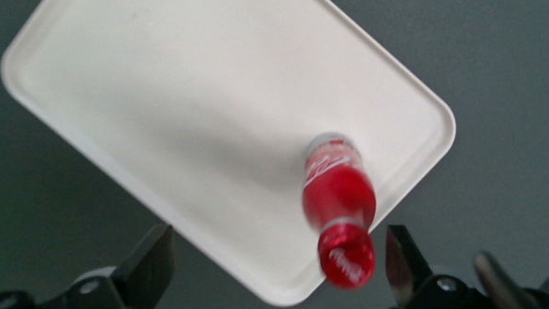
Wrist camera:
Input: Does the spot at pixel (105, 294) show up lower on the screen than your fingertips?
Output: yes
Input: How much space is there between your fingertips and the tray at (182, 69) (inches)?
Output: 8.7 in
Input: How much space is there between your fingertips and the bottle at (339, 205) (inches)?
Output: 2.4 in
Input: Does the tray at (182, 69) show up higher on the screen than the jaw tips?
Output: yes
